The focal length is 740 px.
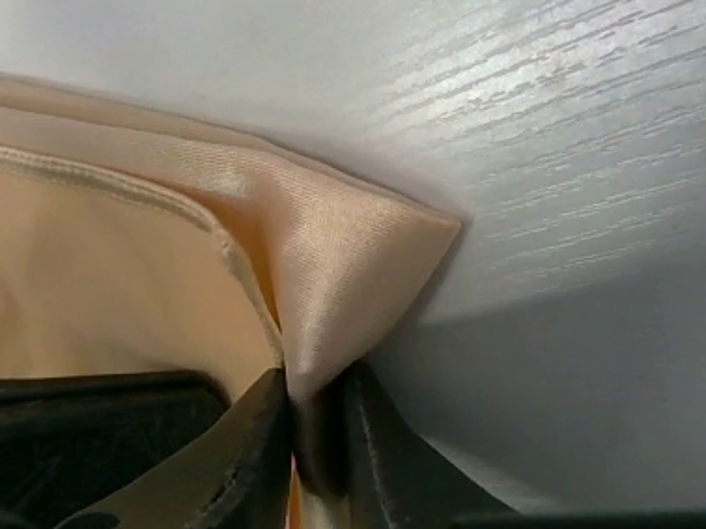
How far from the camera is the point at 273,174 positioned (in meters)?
0.14

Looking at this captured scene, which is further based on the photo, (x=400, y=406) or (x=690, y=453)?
(x=400, y=406)

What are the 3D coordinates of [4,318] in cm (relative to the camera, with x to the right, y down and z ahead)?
(-10.9, 1.7, 22.8)

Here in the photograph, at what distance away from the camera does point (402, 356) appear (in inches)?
5.44

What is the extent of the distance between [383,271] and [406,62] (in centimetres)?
3.4

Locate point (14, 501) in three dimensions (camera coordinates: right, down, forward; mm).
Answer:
(-70, 49, 149)

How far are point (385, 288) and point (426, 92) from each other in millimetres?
34

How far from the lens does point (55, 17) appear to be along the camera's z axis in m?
0.17

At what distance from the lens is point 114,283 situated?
0.18 meters

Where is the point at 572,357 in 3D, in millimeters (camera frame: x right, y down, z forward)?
(35, 15, 117)

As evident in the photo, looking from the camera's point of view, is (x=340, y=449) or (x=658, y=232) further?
(x=340, y=449)

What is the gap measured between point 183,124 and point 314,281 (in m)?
0.05

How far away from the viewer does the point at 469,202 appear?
12.0cm

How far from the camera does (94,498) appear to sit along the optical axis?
0.16 metres

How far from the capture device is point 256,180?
5.45 inches

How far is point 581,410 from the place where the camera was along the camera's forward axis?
0.12 metres

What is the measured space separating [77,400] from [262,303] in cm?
4.9

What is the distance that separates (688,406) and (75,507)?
4.88 inches

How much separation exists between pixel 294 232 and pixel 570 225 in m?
0.05

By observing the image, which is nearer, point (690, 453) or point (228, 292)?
point (690, 453)

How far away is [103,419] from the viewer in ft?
0.52

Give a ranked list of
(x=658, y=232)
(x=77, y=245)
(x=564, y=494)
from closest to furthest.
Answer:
(x=658, y=232) < (x=564, y=494) < (x=77, y=245)

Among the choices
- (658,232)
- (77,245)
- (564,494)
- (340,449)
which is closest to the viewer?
(658,232)
